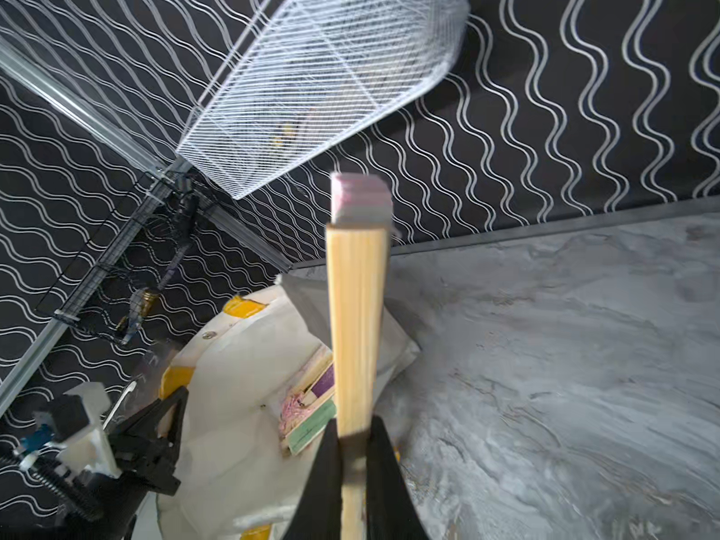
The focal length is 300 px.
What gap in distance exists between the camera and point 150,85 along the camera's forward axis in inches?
21.63

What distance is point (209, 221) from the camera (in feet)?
2.809

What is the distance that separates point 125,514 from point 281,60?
46.0cm

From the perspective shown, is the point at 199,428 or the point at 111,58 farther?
the point at 111,58

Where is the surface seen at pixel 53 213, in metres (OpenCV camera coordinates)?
(-0.649, -0.113, 0.637)

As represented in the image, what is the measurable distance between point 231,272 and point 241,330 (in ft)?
1.627

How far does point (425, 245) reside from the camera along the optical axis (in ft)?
2.051

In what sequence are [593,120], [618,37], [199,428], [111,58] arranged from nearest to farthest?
[618,37] → [593,120] → [199,428] → [111,58]

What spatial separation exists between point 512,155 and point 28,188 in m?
0.909

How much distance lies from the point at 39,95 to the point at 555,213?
40.24 inches

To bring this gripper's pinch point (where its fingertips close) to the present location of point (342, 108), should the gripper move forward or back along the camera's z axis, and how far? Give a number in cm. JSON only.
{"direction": "forward", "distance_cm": 19.8}

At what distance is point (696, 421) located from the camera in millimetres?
260

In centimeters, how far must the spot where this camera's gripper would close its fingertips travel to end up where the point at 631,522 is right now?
31.7

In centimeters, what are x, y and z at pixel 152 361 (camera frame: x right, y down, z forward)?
(-47.4, 19.5, 69.2)

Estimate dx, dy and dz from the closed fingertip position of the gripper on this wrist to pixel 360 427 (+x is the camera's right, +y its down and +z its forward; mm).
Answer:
(0, -12, -18)

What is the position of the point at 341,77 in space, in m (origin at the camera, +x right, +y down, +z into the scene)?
(-0.016, -0.162, 0.271)

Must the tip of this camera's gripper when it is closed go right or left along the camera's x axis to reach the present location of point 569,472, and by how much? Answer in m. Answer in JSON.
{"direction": "right", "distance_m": 0.205}

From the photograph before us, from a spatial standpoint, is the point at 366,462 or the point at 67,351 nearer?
the point at 366,462

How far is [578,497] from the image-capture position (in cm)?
28.5

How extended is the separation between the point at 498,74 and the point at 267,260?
0.758 meters

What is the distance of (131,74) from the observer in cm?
54.4

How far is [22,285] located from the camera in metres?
0.598

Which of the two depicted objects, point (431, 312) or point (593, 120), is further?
point (431, 312)

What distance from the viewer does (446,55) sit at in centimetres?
22.5

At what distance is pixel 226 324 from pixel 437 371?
316mm

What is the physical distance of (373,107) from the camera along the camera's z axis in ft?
0.887

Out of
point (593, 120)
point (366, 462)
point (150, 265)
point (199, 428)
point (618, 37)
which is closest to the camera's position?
point (366, 462)
